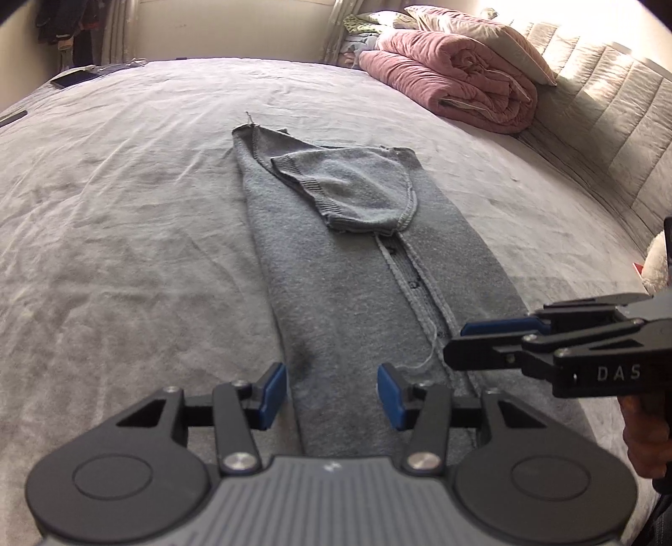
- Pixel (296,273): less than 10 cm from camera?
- No
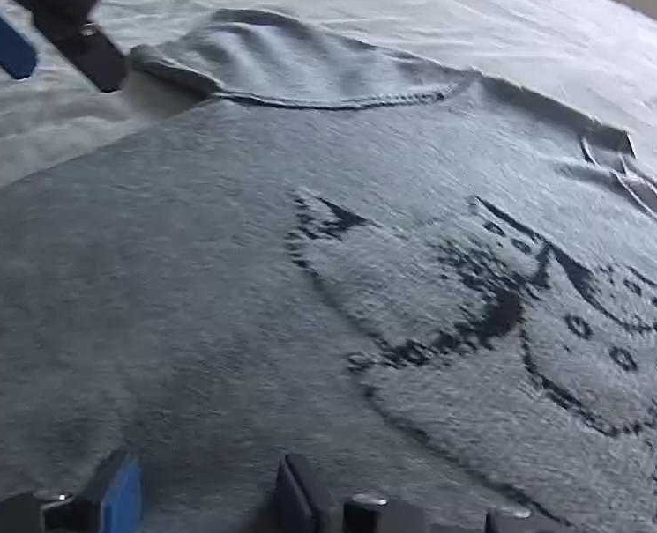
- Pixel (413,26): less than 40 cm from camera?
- No
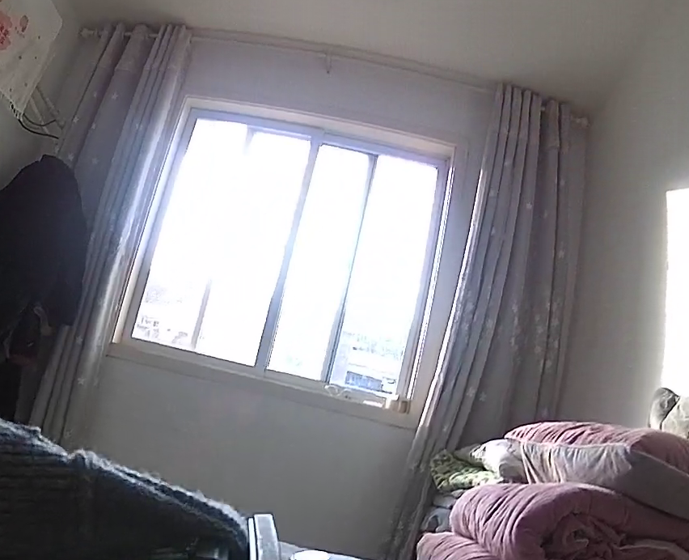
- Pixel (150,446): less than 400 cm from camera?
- Yes
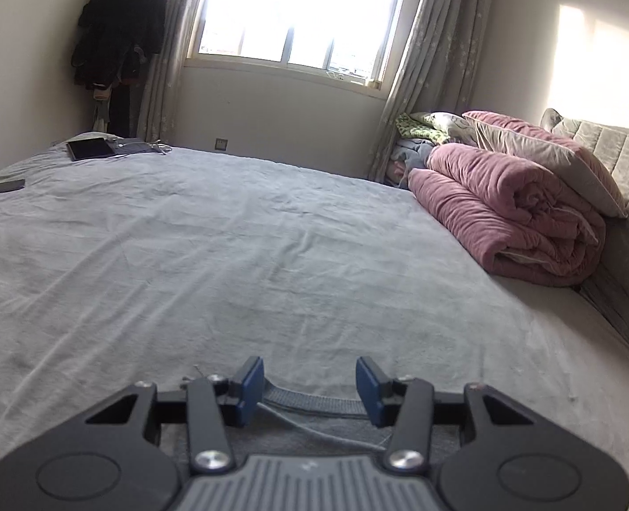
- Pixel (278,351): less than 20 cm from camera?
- No
